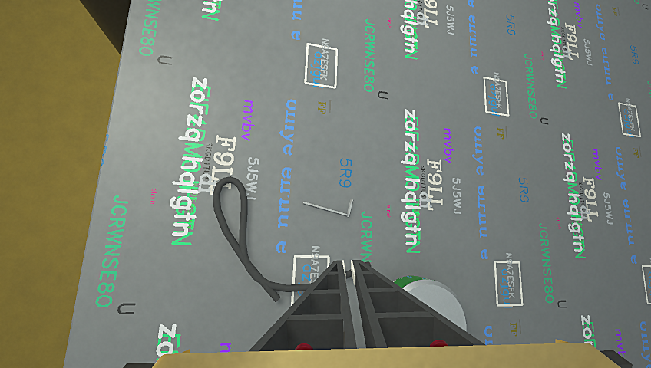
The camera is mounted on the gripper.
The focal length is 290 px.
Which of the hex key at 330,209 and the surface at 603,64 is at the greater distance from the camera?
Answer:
surface at 603,64
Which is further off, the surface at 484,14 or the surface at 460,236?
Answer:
surface at 484,14
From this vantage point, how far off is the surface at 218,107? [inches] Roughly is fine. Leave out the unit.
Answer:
11
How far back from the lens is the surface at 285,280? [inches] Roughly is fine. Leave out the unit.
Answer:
11
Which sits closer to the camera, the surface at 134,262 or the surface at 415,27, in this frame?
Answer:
surface at 134,262
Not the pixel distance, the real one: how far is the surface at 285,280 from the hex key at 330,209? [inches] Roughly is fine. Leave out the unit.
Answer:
3
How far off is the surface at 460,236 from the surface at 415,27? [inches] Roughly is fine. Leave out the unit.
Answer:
10
